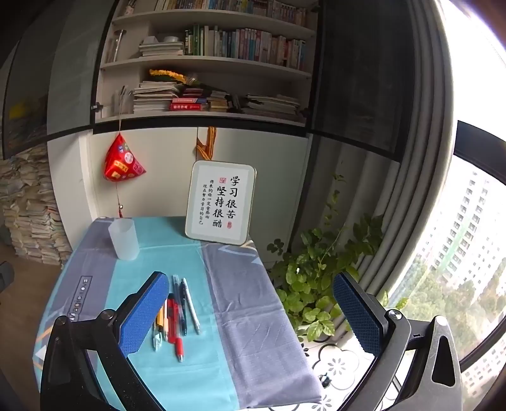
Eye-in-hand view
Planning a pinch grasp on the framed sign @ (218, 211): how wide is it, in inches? Somewhere near 7.6 in.
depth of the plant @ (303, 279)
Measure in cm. That's 67.4 cm.
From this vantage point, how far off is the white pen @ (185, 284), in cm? That's 41.5 cm.
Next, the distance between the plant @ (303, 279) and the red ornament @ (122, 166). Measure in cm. I'd say 81.1 cm.
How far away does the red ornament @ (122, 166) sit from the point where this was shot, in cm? It's about 61.6 cm away.
